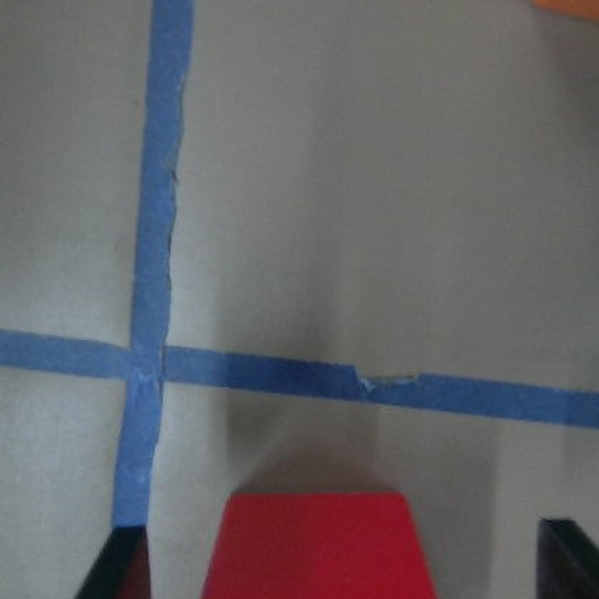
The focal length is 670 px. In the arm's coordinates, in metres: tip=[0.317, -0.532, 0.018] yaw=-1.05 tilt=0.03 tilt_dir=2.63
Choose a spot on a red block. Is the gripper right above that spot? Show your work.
Red block: at (320, 568)
Going straight down, the gripper lands at: (338, 539)
Error right in the picture ~ -0.004 m
Error up in the picture ~ 0.000 m
Picture right, in the arm's axes = (cos(yaw), sin(yaw)) = (cos(-1.05), sin(-1.05)) = (0.498, -0.867)
Picture up, in the arm's axes = (-sin(yaw), cos(yaw)) = (0.867, 0.498)
Move = error right * picture right + error up * picture up = -0.004 * (0.498, -0.867) + 0.000 * (0.867, 0.498) = (-0.002, 0.003) m
Target = tip + move = (0.317, -0.532) + (-0.002, 0.003) = (0.315, -0.529) m
Length of the move = sqrt((-0.002)**2 + 0.003**2) = 0.004 m
Lined up (within 0.02 m)? 0.004 < 0.02, so yes
